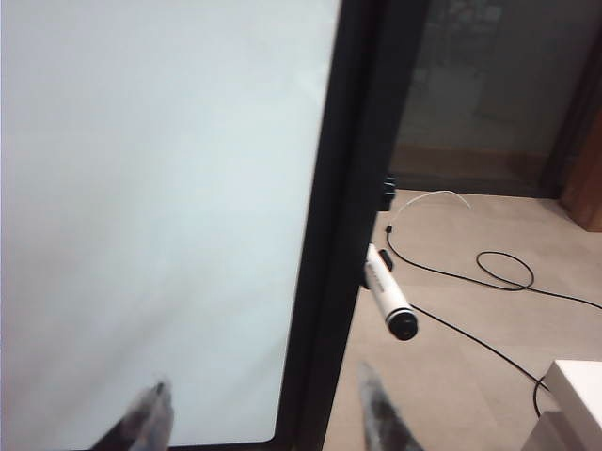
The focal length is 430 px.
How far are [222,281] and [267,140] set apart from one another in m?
0.091

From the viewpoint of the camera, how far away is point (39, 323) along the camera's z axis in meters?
0.249

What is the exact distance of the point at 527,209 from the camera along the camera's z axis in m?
2.580

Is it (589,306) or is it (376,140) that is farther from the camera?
(589,306)

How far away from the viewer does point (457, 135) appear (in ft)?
7.879

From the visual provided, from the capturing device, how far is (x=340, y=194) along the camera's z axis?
0.742ft

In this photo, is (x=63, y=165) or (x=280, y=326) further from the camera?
(x=280, y=326)

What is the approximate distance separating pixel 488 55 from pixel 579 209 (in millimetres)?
1065

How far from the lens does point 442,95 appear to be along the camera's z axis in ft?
7.400

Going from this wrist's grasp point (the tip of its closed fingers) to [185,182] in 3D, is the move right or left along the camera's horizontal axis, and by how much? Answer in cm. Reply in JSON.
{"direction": "left", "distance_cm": 5.3}

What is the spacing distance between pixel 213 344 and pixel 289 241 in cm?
8.9

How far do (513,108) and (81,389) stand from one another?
2.578 m

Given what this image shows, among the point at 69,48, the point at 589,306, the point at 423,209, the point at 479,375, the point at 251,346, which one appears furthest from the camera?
the point at 423,209

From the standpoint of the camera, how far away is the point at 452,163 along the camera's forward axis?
2484 millimetres

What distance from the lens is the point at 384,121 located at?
20.3cm

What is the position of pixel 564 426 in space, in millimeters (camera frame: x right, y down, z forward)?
(198, 155, 328)

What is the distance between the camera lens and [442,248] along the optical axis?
2014 mm

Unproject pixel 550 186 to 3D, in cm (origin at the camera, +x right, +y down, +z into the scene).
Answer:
(149.9, -23.2, 263.9)

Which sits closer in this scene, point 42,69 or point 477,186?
point 42,69

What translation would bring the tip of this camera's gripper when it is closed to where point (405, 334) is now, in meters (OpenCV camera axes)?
(0.058, 0.017, 0.114)

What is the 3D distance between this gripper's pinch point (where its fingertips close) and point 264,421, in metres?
0.253

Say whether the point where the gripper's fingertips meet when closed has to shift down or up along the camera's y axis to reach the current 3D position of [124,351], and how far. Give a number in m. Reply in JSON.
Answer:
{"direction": "down", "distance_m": 0.043}

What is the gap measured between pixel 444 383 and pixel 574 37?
78.34 inches

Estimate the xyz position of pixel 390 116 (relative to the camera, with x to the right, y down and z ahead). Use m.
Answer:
(0.040, -0.051, 0.202)

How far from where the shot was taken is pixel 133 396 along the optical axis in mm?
288

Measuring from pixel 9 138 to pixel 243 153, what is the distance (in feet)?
0.349

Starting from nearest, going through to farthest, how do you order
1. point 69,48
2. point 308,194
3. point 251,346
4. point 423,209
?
point 69,48
point 308,194
point 251,346
point 423,209
